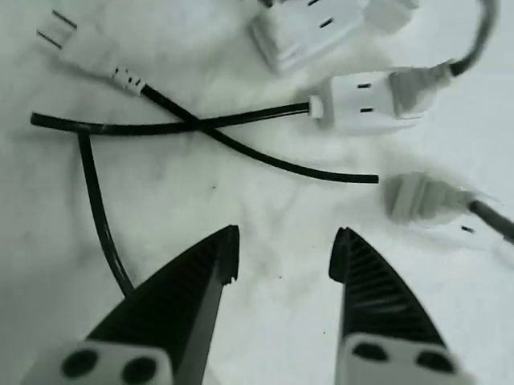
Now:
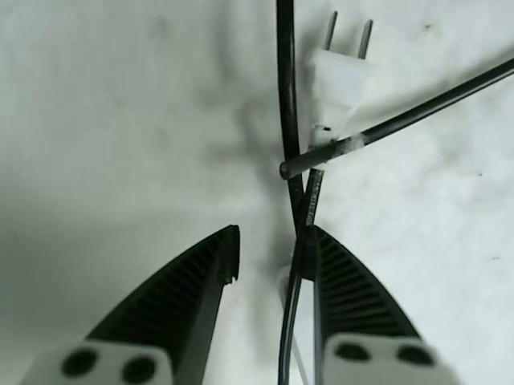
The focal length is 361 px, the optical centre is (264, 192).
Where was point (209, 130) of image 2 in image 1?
[80, 299]
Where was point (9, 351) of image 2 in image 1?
out of view
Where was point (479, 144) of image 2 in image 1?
[283, 251]
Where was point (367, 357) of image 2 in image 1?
on the gripper
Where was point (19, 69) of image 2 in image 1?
out of view
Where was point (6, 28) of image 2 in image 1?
out of view
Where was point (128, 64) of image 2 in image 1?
[12, 271]
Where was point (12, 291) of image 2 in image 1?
out of view
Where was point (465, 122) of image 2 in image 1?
[267, 239]
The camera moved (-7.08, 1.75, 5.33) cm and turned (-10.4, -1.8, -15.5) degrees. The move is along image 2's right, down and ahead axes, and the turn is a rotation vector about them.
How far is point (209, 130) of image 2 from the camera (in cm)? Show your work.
Match in image 1: (80, 299)
Lens distortion: small
Corrected for the turn = (80, 299) rotated by (10.4, 1.8, 15.5) degrees = (86, 182)
Disparity in x = 86 - 209 = -123 px
Pixels from centre = 86 - 264 = -178 px
Depth = (focal length · move right - pixels from centre · move ahead) / disparity = (361 · (-7.08) - (-178) · 5.33) / (-123) = (-2555.88 - (-948.74)) / (-123) = -1607.14 / (-123) = 13.1 cm
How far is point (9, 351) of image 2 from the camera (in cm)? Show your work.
Match in image 1: out of view, so can't triangulate
Depth ≈ 14.2 cm
